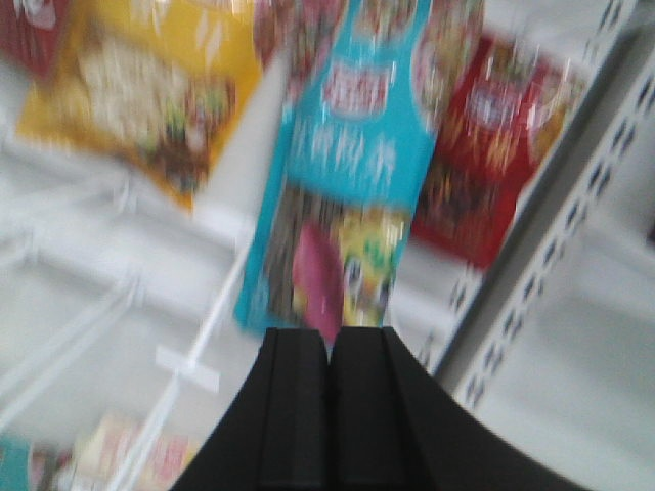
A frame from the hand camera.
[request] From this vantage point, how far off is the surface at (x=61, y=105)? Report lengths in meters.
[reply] Somewhere near 0.472 m.
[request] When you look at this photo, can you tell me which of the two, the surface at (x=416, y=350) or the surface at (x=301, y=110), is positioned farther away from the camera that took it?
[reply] My answer is the surface at (x=416, y=350).
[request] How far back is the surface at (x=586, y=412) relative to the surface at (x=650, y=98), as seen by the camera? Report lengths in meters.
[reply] Estimated 0.102 m.
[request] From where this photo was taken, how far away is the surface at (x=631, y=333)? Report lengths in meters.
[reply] I'd estimate 0.636 m.
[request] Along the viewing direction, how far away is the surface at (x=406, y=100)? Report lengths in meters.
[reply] It's roughly 0.445 m from the lens.
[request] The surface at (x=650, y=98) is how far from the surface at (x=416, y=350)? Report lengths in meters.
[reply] I get 0.396 m.
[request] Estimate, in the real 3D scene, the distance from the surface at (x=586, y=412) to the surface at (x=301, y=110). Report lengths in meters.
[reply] Somewhere around 0.533 m.
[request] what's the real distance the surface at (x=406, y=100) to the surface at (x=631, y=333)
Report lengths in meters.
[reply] ~0.438 m
